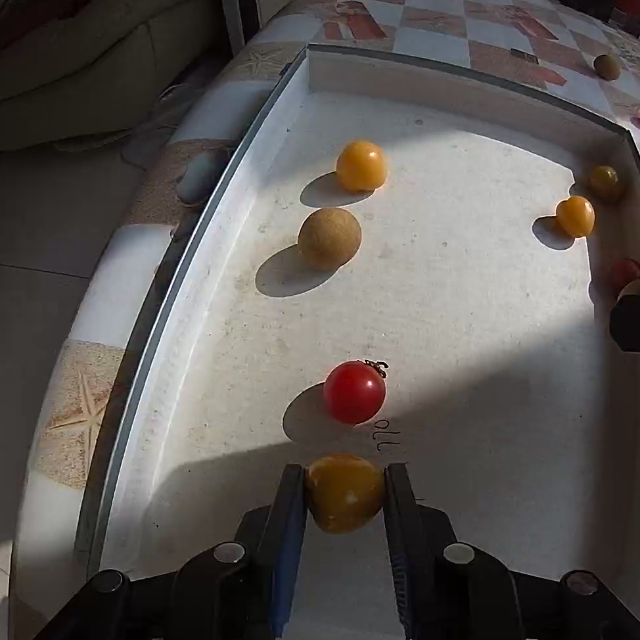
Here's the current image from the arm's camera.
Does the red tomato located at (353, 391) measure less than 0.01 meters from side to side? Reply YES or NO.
NO.

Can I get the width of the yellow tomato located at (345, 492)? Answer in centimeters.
About 2.1 centimeters.

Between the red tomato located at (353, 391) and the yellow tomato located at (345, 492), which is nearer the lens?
The yellow tomato.

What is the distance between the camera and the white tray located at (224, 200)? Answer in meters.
About 0.155 meters.

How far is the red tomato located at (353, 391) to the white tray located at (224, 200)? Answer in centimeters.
About 9.7 centimeters.

